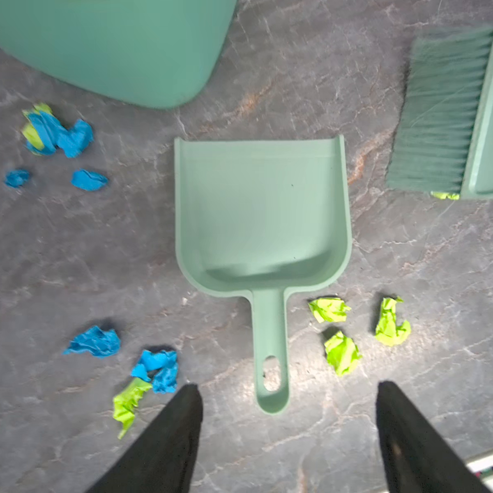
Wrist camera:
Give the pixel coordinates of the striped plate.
No striped plate in this image

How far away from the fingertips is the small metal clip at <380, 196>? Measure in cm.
No small metal clip in this image

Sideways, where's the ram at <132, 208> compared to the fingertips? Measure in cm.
Not visible

I need the distance from the fingertips to the bin at <98, 42>. Measure in cm.
19.4

You're trying to reach the dustpan at <262, 214>. Move left or right?
left

